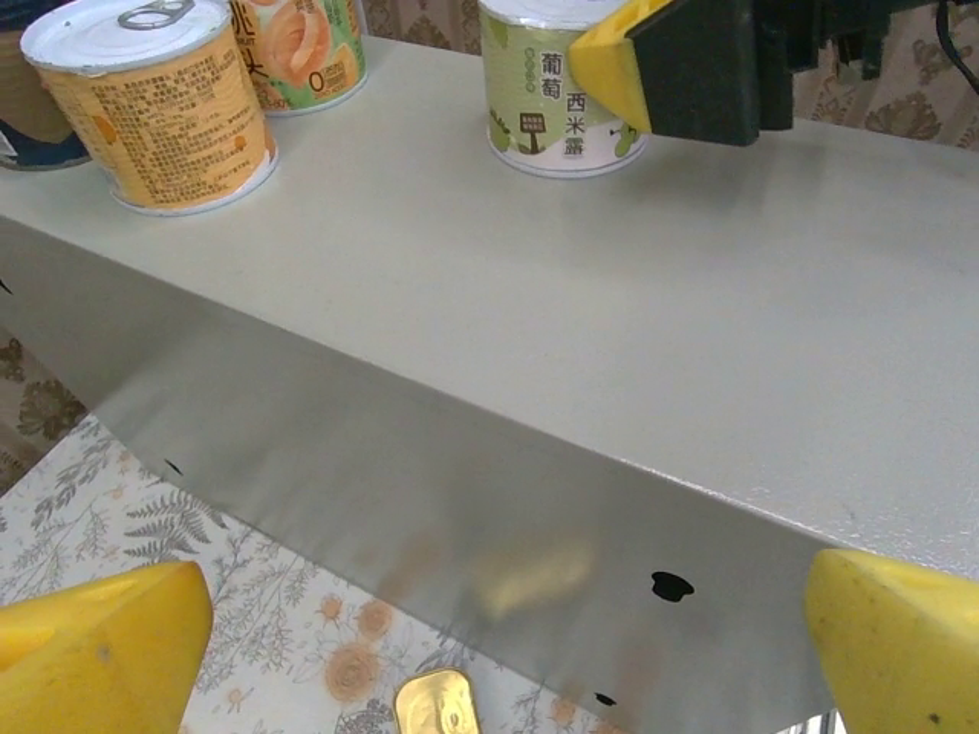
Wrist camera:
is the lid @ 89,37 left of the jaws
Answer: Yes.
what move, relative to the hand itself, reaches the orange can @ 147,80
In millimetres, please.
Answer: Left by 126 millimeters / up by 72 millimeters / forward by 164 millimeters.
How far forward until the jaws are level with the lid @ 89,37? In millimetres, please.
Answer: 183 millimeters.
